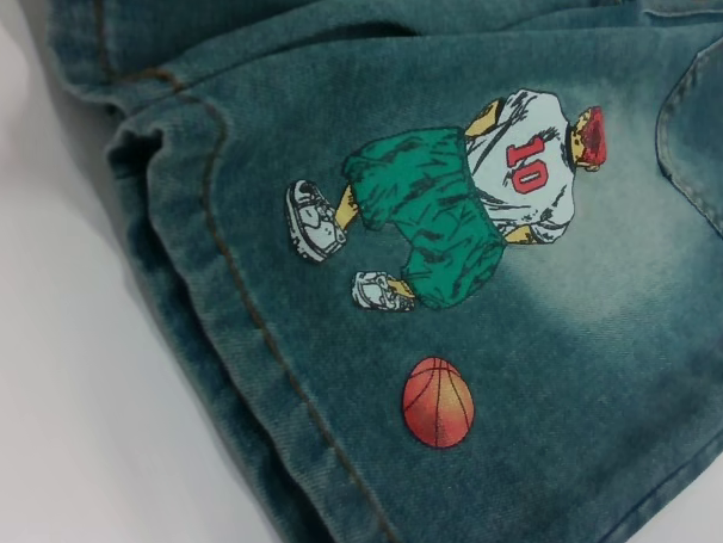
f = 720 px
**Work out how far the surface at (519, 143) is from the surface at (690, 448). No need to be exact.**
13 cm

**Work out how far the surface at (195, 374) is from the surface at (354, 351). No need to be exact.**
5 cm

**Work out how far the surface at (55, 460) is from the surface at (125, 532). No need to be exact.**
2 cm

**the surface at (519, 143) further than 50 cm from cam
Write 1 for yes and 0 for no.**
0

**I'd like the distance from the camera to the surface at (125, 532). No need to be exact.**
16 cm

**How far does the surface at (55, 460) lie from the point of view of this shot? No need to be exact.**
16 cm

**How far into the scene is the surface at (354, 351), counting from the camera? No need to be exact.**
21 cm

